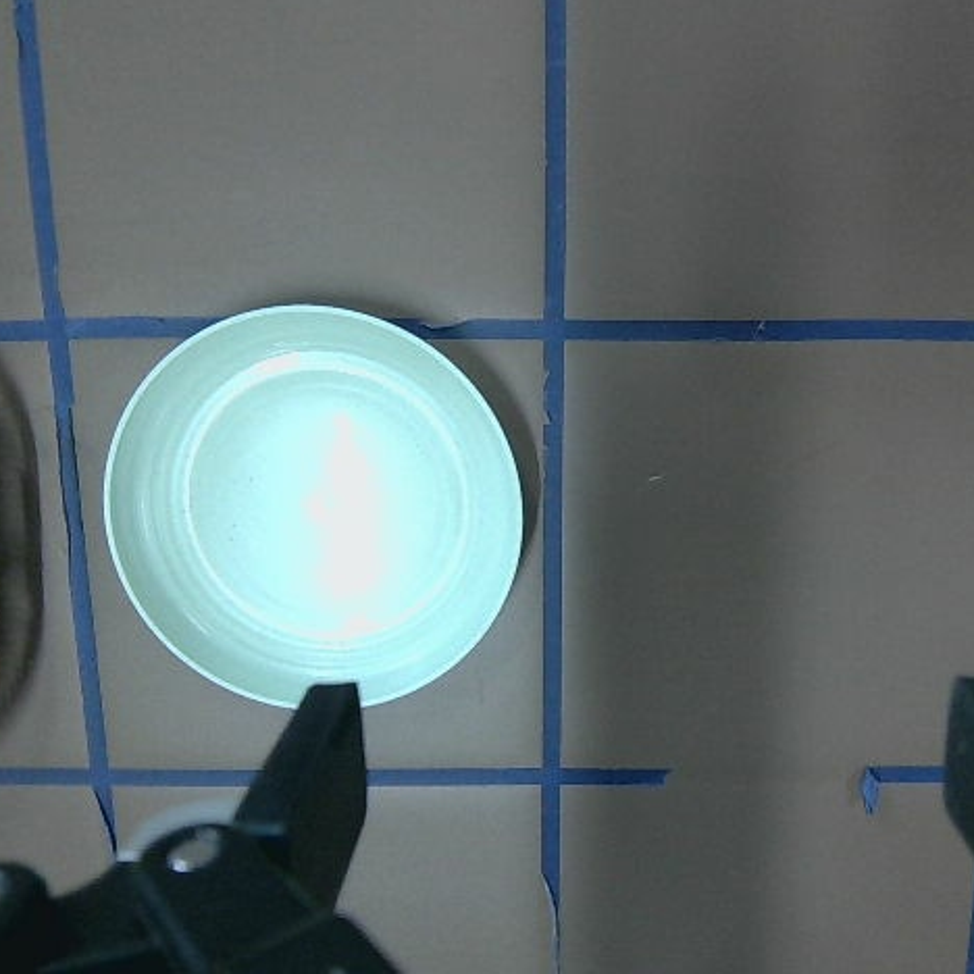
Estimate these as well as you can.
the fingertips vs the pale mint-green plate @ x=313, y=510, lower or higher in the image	lower
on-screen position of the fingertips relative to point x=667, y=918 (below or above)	above
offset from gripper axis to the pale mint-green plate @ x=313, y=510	149 mm left and 46 mm down
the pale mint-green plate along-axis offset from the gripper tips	308 mm
